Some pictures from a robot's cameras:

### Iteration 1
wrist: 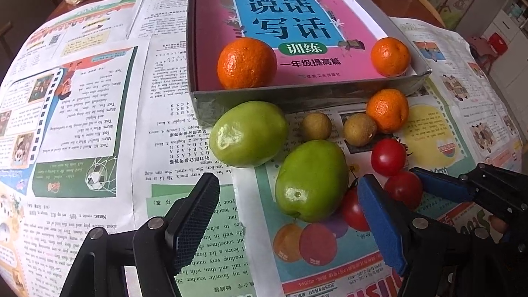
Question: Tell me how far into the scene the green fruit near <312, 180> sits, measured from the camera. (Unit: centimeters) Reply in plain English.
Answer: Its depth is about 12.0 cm.


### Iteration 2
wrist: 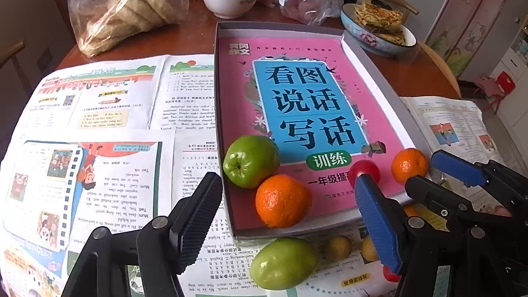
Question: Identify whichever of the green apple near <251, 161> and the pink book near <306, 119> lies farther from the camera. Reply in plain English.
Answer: The pink book lies farther out.

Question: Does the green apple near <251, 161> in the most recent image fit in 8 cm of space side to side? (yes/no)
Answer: yes

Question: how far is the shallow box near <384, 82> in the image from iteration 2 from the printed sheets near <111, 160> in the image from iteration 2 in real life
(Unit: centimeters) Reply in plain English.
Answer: It's about 35.8 cm.

